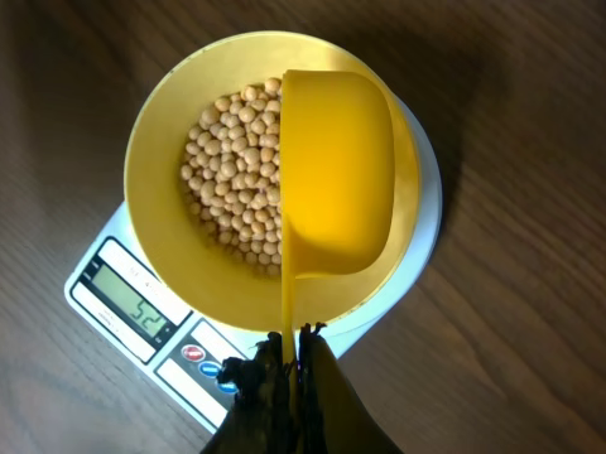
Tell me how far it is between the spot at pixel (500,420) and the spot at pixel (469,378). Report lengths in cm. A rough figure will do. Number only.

3

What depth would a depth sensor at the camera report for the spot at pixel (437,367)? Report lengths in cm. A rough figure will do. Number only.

25

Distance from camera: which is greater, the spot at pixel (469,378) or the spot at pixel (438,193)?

spot at pixel (469,378)

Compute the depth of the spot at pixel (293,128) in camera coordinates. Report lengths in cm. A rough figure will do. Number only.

10

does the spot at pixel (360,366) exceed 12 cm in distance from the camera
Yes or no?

yes

